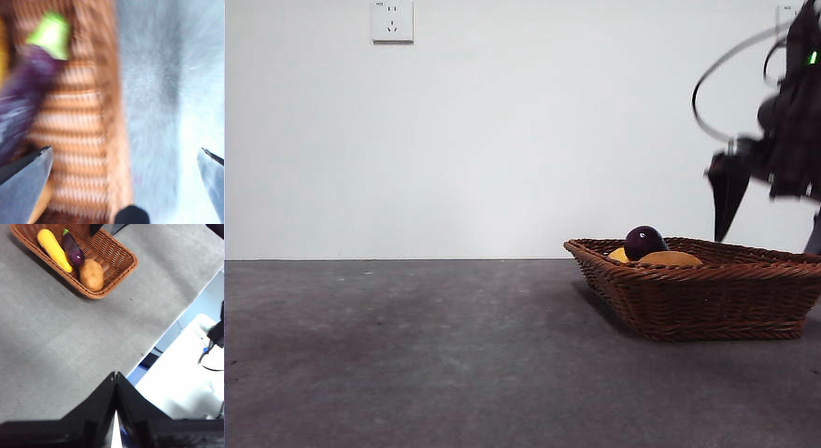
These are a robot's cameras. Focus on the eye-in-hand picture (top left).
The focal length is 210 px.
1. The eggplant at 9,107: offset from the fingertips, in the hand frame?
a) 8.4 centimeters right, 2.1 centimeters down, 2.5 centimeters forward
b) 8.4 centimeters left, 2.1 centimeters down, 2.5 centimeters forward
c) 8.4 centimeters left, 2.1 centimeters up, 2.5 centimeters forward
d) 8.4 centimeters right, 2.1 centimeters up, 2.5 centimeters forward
c)
